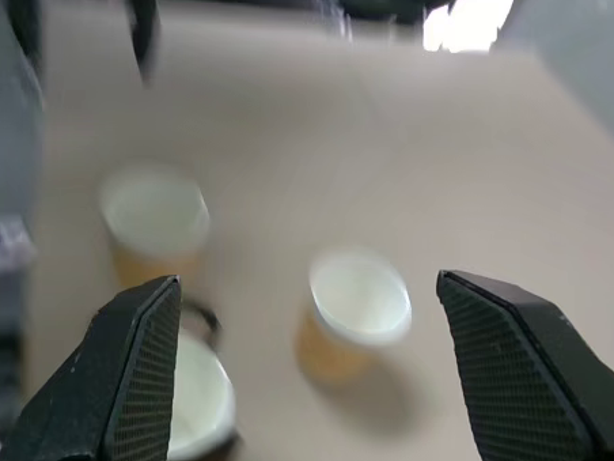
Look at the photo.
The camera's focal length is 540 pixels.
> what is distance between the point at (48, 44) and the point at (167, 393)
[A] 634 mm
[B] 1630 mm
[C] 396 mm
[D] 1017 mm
[A] 634 mm
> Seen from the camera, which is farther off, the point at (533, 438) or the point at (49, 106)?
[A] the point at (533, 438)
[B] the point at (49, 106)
[B] the point at (49, 106)
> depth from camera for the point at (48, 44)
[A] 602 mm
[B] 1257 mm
[A] 602 mm
